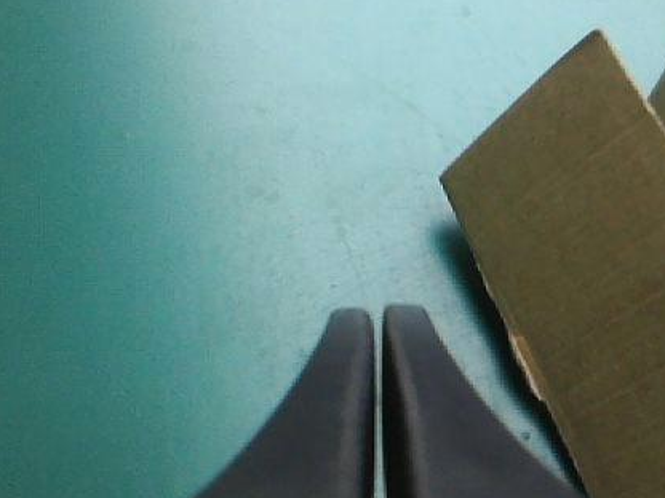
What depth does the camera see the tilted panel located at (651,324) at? About 25.8 cm.
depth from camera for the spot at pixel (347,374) About 9.6 cm.
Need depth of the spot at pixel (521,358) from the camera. About 30.8 cm.
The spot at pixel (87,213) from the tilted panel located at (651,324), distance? About 24.7 cm.
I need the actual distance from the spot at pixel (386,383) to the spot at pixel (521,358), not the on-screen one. About 21.6 cm.
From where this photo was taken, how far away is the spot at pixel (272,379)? About 32.8 cm.
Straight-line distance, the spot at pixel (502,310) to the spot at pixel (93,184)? About 19.9 cm.
